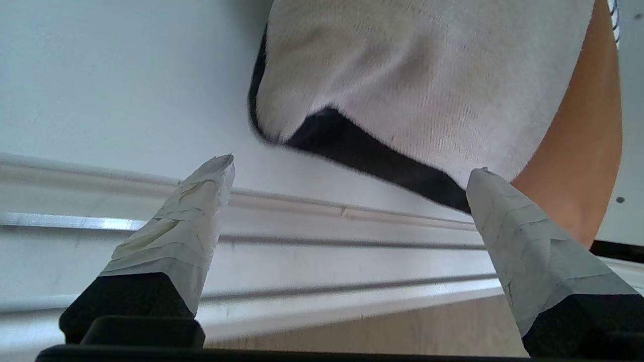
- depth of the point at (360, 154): 0.216 meters
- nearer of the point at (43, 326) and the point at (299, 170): the point at (43, 326)
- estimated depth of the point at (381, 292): 0.341 meters
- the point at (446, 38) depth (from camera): 0.189 meters
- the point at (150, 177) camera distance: 0.206 meters
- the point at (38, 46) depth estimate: 0.170 meters
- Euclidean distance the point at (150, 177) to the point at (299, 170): 0.112 meters
